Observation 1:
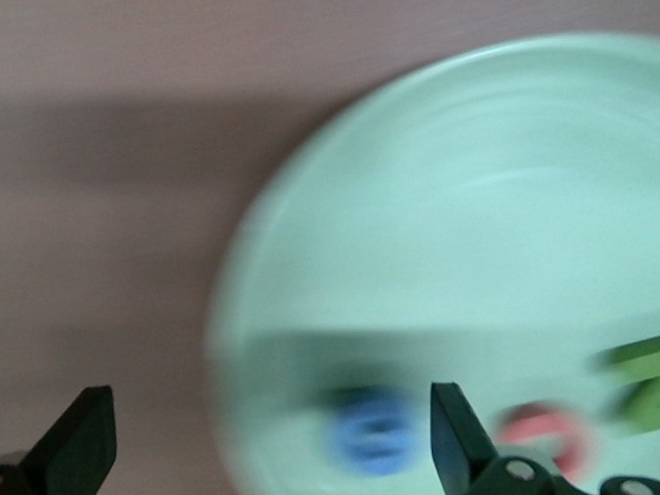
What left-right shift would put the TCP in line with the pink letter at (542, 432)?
Estimate: 91mm to the right.

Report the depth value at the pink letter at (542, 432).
Looks like 182mm.

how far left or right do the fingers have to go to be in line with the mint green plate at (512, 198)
About 76mm to the right, I think.

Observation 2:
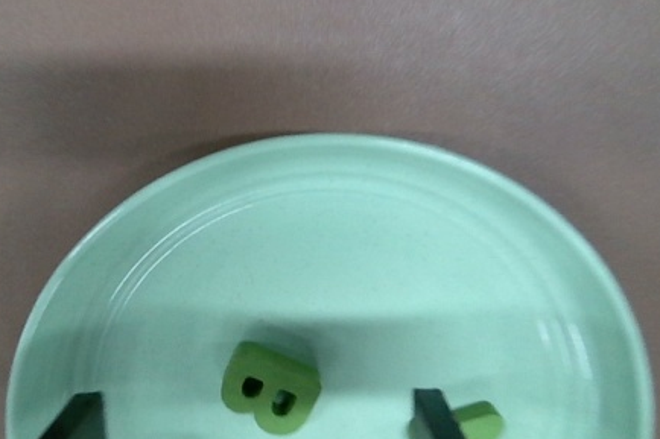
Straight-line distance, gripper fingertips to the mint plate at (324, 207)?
62mm away.

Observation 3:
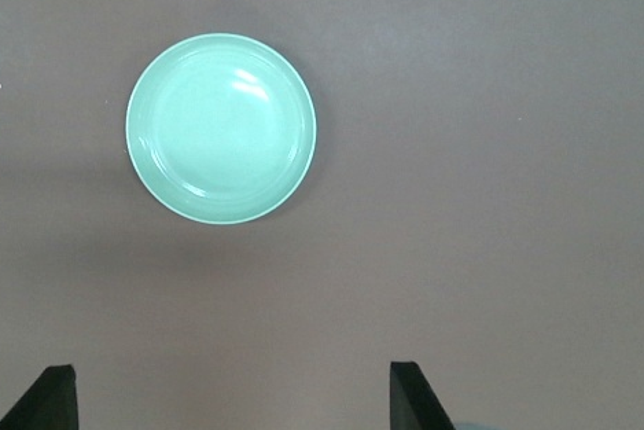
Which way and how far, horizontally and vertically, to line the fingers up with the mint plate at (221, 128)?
Roughly 35mm to the left and 67mm up.

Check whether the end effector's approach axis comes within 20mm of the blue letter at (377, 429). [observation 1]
No

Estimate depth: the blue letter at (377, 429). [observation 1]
Roughly 184mm.

